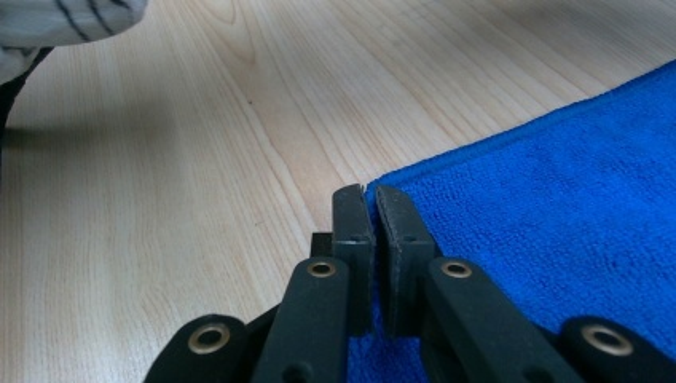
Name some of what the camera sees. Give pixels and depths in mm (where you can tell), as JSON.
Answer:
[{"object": "patterned sleeve", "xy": [62, 19]}, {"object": "cloth", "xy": [557, 198], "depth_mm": 127}]

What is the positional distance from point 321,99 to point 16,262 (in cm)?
14.2

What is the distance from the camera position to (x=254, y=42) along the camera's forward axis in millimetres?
191

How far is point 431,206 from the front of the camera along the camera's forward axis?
0.118 metres

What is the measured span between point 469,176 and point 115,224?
0.142 metres

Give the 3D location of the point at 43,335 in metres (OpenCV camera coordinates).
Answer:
(-0.103, 0.050, 0.121)

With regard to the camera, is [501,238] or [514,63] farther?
[514,63]

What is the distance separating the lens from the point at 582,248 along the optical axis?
99mm

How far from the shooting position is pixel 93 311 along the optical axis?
4.86 inches

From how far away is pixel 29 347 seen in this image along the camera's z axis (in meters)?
0.119

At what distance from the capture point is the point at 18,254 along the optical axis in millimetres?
138

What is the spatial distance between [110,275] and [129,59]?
0.128 m

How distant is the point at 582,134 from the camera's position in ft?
0.463

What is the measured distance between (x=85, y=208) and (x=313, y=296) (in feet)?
0.435

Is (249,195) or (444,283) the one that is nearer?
(444,283)

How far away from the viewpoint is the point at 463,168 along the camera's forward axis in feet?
0.438

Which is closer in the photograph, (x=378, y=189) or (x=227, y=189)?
(x=378, y=189)

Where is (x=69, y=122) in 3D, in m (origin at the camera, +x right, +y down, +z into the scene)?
(-0.135, -0.036, 0.174)
